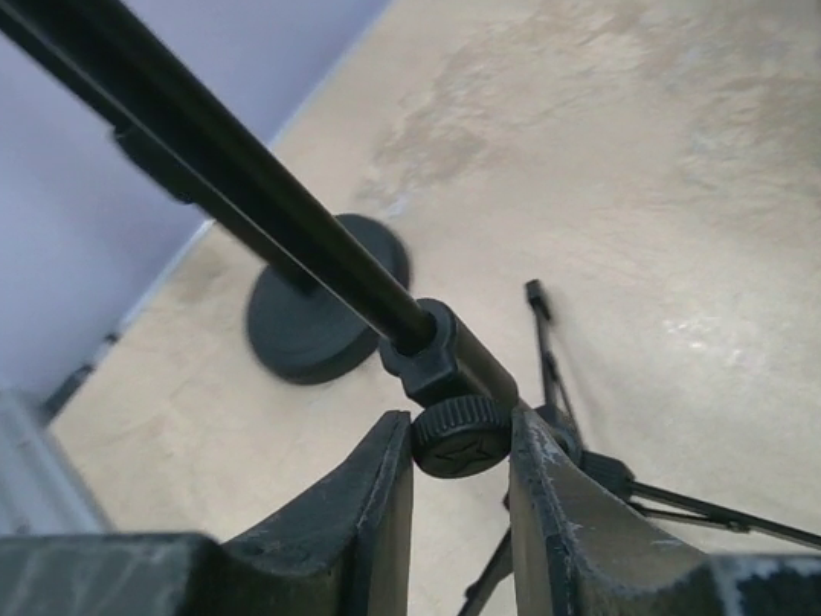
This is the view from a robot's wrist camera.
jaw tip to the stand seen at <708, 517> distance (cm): 14.3
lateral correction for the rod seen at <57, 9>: left
